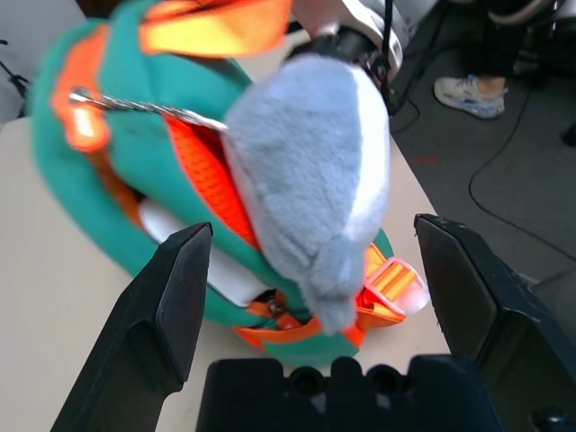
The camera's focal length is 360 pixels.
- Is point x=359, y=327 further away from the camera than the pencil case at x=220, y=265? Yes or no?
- Yes
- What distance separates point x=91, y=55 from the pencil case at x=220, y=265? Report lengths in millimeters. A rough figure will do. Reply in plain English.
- About 126 millimetres, straight-line.
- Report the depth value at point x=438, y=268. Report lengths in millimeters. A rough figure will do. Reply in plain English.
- 106 millimetres.
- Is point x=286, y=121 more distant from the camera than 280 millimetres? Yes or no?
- No
